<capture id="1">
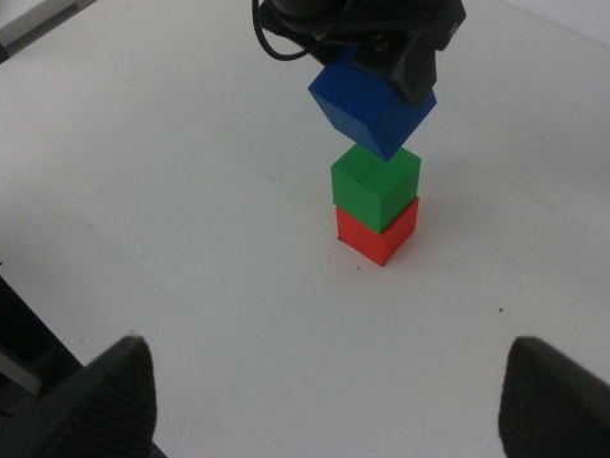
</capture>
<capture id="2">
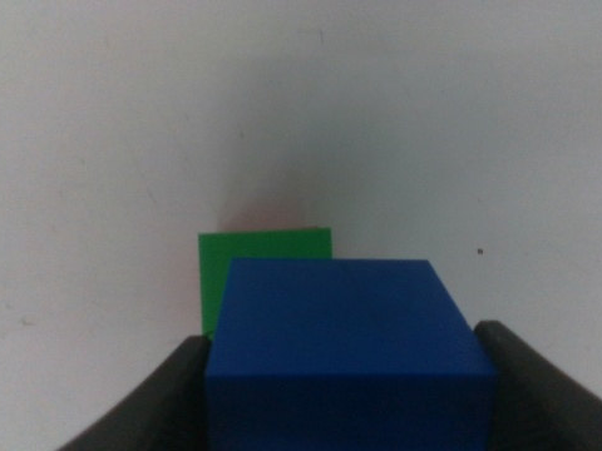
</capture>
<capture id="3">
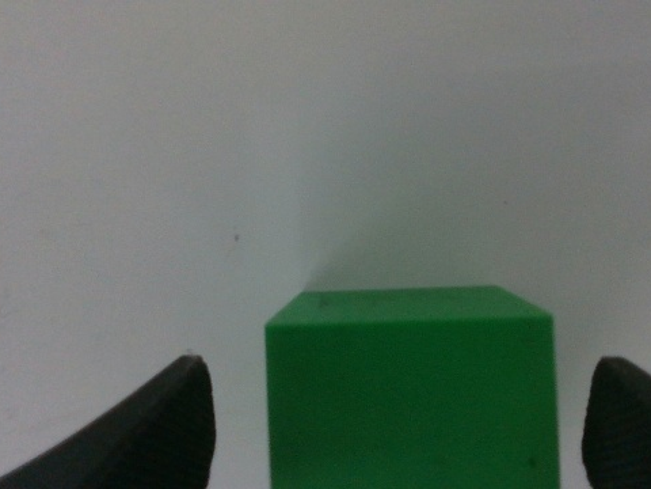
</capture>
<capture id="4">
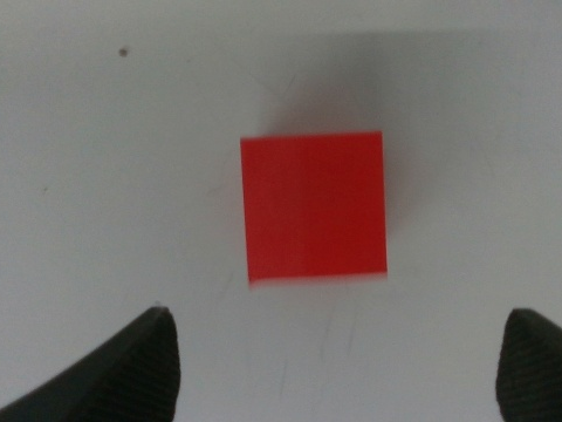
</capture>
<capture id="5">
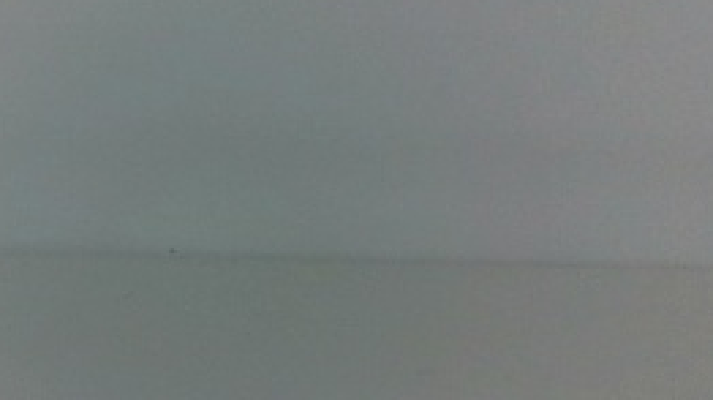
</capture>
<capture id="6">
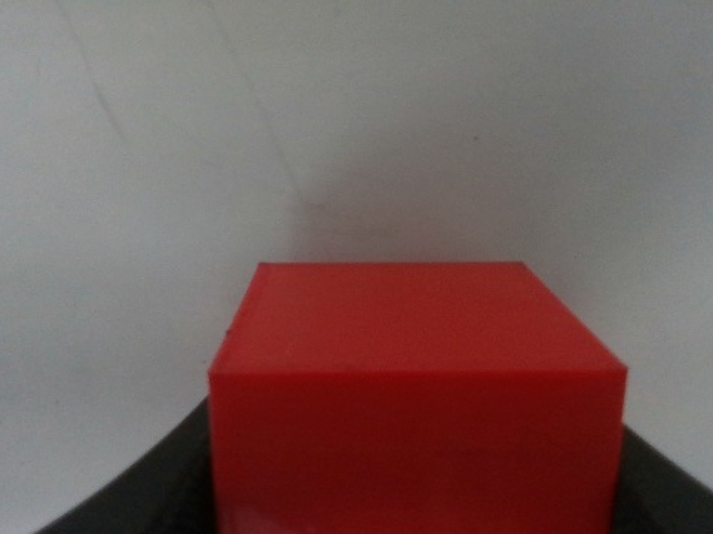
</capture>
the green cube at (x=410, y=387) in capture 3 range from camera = 0.102 m
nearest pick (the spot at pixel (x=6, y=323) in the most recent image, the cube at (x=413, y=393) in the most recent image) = the cube at (x=413, y=393) in the most recent image
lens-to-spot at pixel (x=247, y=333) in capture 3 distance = 0.155 m
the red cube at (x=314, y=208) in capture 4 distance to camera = 0.174 m
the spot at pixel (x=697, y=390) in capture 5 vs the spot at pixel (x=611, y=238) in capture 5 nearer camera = the spot at pixel (x=697, y=390) in capture 5
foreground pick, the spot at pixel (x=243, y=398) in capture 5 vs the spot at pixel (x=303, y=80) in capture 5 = the spot at pixel (x=243, y=398) in capture 5
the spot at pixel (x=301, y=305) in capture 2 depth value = 0.139 m
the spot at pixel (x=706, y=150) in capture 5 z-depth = 0.651 m
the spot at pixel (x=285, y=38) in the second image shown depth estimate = 0.311 m
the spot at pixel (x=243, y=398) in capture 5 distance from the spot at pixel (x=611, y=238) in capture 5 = 0.240 m
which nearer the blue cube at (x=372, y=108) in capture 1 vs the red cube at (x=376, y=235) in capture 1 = the blue cube
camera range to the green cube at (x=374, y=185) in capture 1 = 0.427 m
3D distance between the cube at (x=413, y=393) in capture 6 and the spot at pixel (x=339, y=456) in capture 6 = 0.012 m
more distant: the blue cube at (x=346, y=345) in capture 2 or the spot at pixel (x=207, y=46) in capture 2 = the spot at pixel (x=207, y=46) in capture 2
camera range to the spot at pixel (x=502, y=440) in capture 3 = 0.101 m
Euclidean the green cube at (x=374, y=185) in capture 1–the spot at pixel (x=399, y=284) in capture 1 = 0.106 m
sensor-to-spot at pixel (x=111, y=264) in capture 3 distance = 0.157 m
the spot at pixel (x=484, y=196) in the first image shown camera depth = 0.536 m
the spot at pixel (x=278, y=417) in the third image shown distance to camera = 0.103 m
